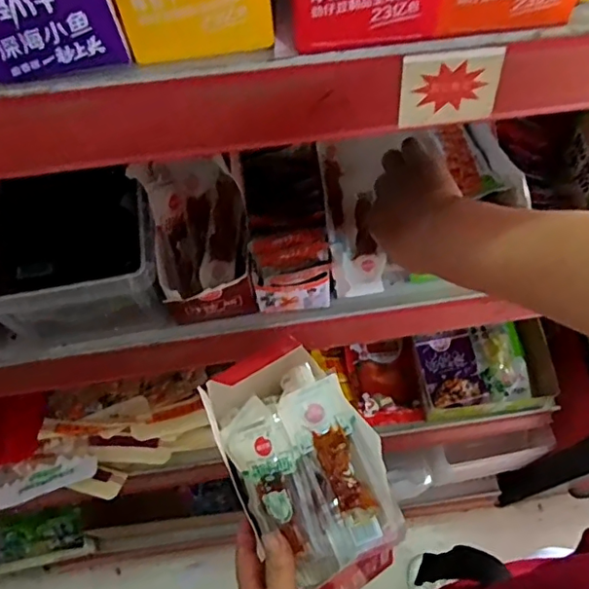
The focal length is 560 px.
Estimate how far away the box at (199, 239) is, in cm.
52.7
